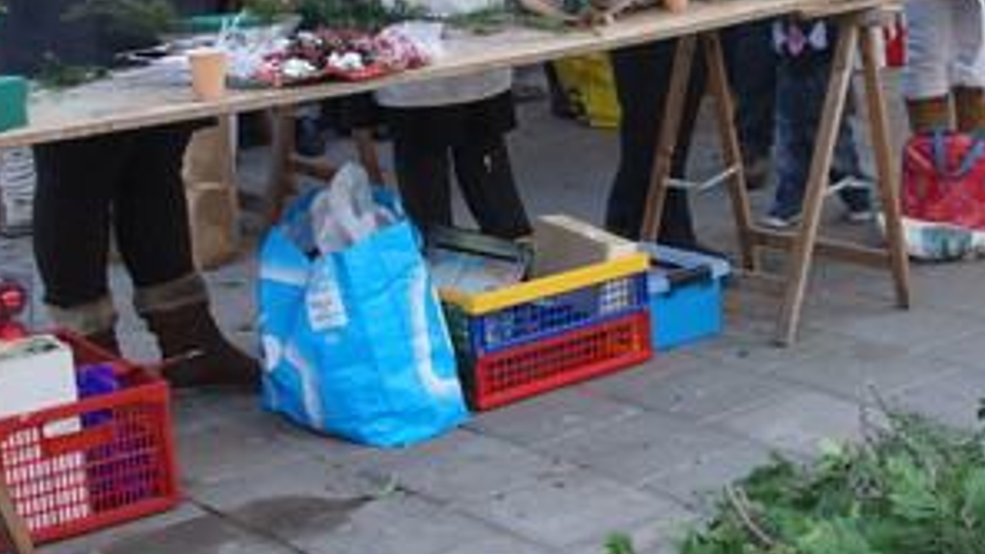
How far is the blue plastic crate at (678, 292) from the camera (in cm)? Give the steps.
Endpoints: (661, 245), (661, 352)
Real span: about 27.4 cm
Apparent span = 352 - 245 = 107 px
Focal length: about 2090 px
Distance from the camera = focal length * real span / apparent span = 2090 * 27.4 / 107 = 535.2 cm
